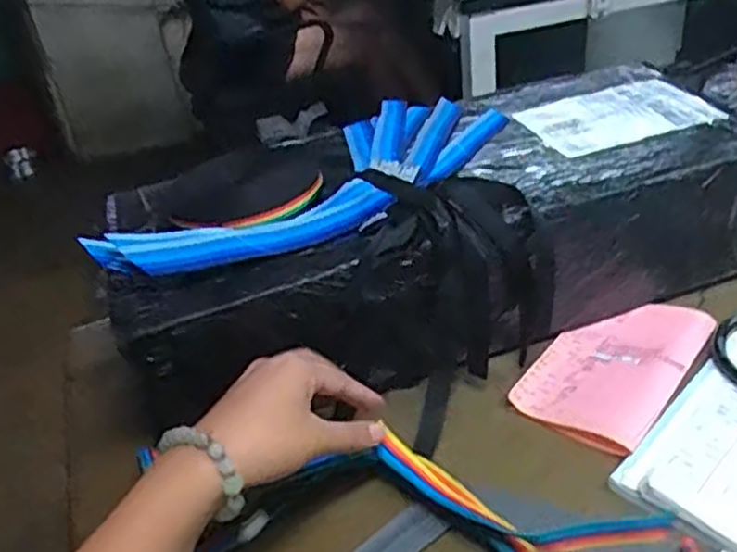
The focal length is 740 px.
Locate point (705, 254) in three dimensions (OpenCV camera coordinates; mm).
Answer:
(270, -17, 577)

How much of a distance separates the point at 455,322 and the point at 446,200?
88 mm

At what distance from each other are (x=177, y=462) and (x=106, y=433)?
0.587ft

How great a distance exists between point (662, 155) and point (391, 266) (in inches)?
8.97

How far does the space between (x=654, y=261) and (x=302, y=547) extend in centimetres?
33.4

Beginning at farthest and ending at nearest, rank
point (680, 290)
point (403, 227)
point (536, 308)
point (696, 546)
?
point (680, 290)
point (536, 308)
point (403, 227)
point (696, 546)

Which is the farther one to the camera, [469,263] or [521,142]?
[521,142]

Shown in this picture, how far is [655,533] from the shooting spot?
38.3cm

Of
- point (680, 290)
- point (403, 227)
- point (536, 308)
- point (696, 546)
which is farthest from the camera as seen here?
point (680, 290)

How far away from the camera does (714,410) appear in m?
0.483

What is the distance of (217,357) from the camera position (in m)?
0.505

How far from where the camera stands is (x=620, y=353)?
21.60 inches

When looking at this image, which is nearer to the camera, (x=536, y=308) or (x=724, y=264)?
(x=536, y=308)

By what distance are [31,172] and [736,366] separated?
7.979 ft

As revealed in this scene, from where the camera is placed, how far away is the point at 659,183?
20.47 inches

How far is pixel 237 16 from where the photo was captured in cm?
197.8

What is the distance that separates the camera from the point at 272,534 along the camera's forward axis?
1.524 feet

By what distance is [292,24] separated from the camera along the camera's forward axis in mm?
1994

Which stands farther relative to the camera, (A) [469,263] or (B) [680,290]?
(B) [680,290]

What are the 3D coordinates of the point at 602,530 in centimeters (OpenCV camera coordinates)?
(12.5, 13.6, 39.0)

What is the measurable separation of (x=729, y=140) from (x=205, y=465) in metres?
0.442

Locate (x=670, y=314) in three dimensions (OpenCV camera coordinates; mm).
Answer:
(243, 31, 581)

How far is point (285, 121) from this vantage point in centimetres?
227.4
